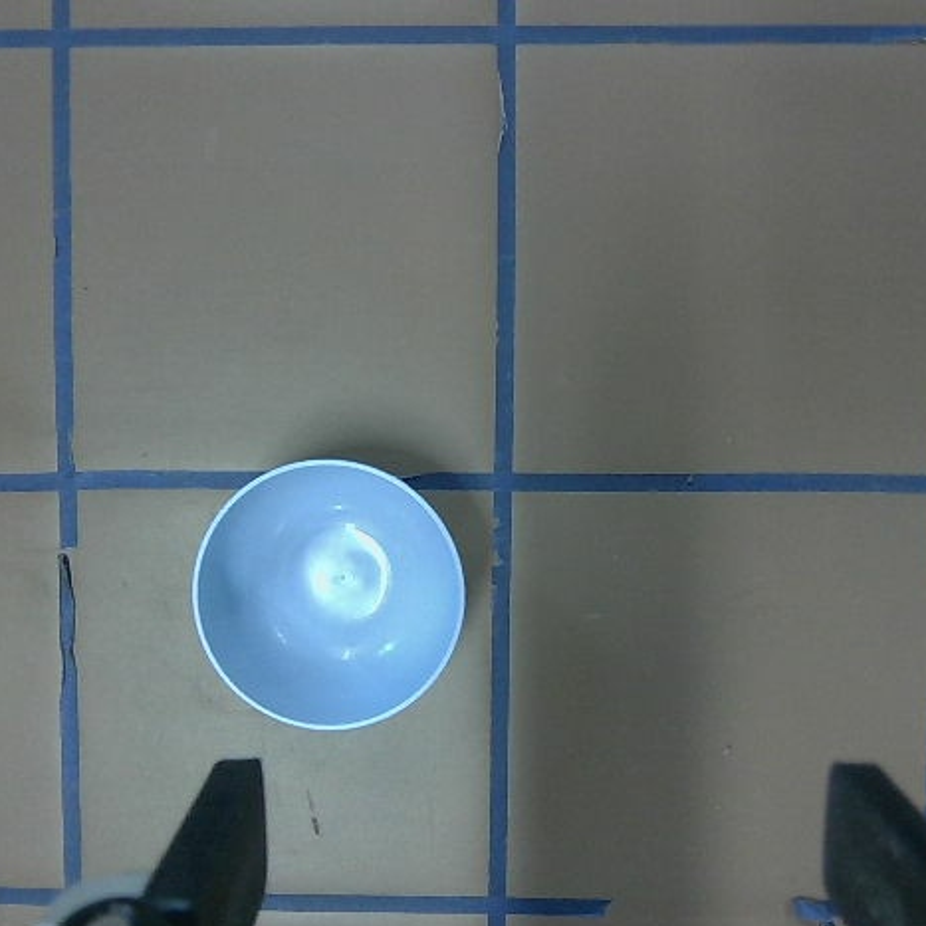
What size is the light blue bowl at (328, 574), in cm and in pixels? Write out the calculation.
Physical size: about 13.7 cm
Opposite edges: (193, 594), (463, 594)
Apparent size = 463 - 193 = 270 px
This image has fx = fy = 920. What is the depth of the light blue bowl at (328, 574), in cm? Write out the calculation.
Distance from the camera = focal length * physical size / apparent size = 920 * 13.7 / 270 = 46.7 cm
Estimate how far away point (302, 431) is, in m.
0.513
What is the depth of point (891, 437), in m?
0.499
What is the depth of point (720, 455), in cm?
50.3
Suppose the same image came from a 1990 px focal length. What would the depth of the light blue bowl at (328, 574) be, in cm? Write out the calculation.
Distance from the camera = focal length * physical size / apparent size = 1990 * 13.7 / 270 = 101.0 cm
